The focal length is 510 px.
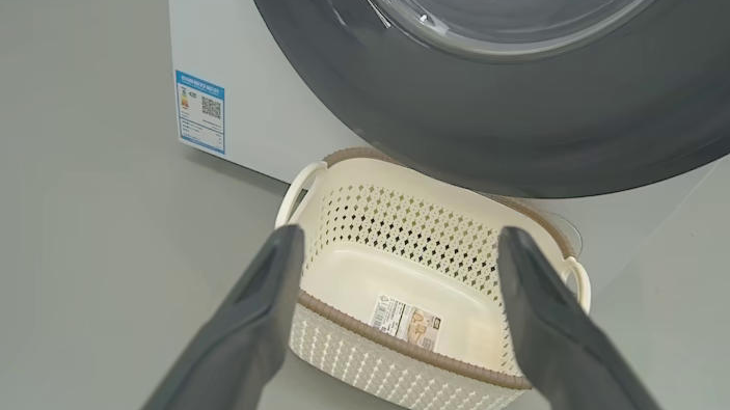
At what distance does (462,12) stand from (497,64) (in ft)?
0.221

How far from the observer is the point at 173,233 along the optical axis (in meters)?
0.618

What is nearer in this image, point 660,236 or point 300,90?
point 300,90

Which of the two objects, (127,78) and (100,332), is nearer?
(100,332)

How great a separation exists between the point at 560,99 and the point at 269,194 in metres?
0.406

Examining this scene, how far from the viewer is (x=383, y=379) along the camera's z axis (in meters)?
0.452

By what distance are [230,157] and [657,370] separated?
0.606m

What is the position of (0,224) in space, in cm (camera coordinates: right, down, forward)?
(-40.6, 2.2, 58.3)

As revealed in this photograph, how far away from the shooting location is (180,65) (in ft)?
1.942

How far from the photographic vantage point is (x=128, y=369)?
503mm

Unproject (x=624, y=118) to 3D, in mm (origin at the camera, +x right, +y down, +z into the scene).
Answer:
(217, -71, 404)

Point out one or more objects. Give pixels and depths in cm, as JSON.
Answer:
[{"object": "washing machine door", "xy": [564, 117], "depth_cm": 42.7}]

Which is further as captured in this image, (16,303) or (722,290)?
(722,290)

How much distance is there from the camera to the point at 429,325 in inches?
23.24

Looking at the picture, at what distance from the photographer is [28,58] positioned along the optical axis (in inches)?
30.98

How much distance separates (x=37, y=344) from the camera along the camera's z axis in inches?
19.79

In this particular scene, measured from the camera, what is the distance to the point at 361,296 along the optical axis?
0.603 m

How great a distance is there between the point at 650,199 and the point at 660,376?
0.248 m
